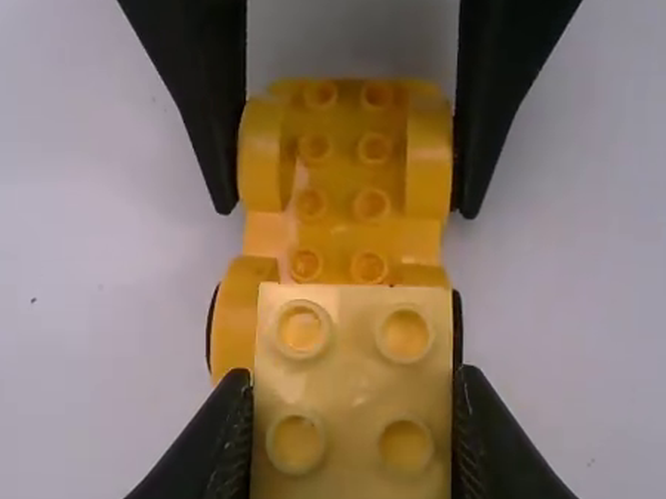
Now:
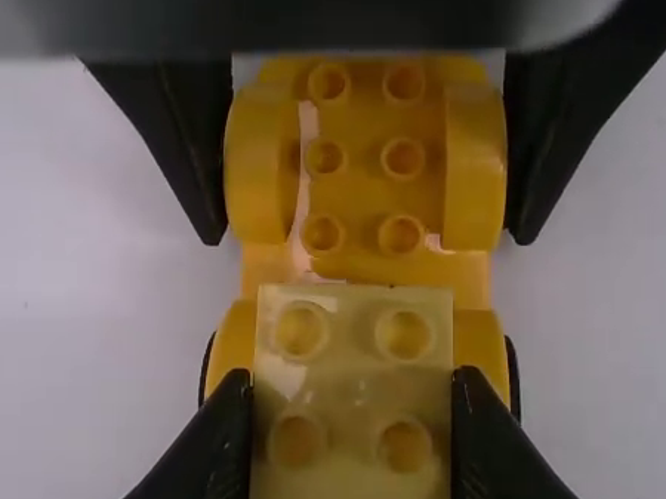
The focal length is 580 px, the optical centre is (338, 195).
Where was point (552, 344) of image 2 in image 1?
[529, 303]
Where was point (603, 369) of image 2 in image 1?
[571, 322]
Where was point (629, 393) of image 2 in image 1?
[594, 340]
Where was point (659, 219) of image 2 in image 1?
[609, 203]
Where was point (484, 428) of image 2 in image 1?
on the gripper
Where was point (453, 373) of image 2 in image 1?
on the gripper
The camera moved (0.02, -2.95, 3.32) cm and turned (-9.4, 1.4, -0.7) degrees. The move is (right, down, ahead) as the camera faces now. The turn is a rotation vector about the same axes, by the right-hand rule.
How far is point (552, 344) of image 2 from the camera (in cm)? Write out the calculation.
Same point in image 1: (529, 303)
Lens distortion: small
Corrected for the turn = (529, 303) rotated by (9.4, -1.4, 0.7) degrees = (510, 208)
Parallax in y = 208 - 344 = -136 px
Pixels from centre = 208 - 195 = 13 px
Depth = (focal length * move down - pixels from centre * move ahead) / parallax = (580 * (-2.95) - 13 * 3.32) / (-136) = (-1711 - 43.16) / (-136) = -1754.16 / (-136) = 12.9 cm
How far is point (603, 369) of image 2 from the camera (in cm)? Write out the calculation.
Same point in image 1: (571, 322)
Lens distortion: small
Corrected for the turn = (571, 322) rotated by (9.4, -1.4, 0.7) degrees = (549, 227)
Parallax in y = 227 - 369 = -142 px
Pixels from centre = 227 - 195 = 32 px
Depth = (focal length * move down - pixels from centre * move ahead) / parallax = (580 * (-2.95) - 32 * 3.32) / (-142) = (-1711 - 106.24) / (-142) = -1817.24 / (-142) = 12.8 cm
